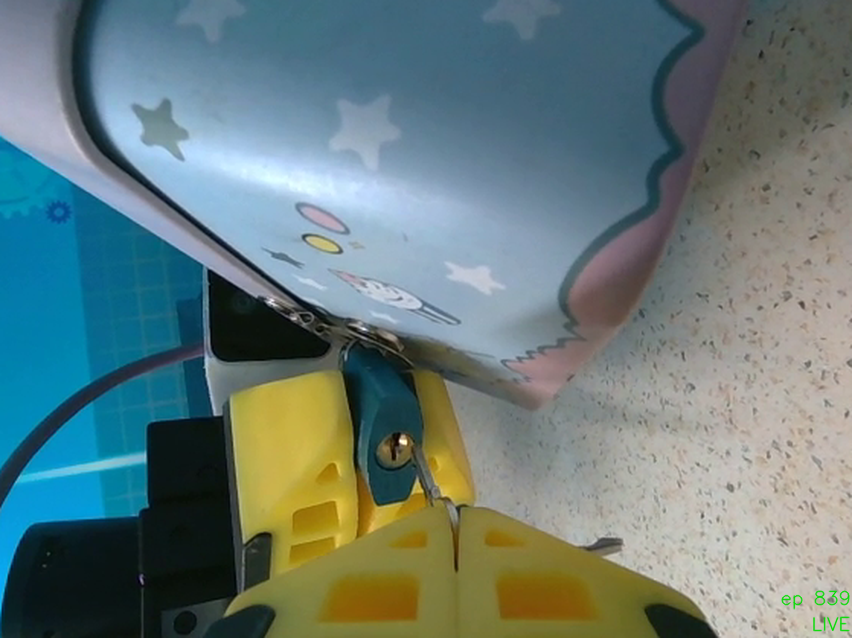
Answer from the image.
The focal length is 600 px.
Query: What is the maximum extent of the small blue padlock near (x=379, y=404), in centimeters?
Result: 3.2
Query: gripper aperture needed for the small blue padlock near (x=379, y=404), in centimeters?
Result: 1.4
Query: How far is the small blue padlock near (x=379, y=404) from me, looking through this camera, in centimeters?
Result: 11.4
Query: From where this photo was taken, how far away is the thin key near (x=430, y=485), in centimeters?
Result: 12.9
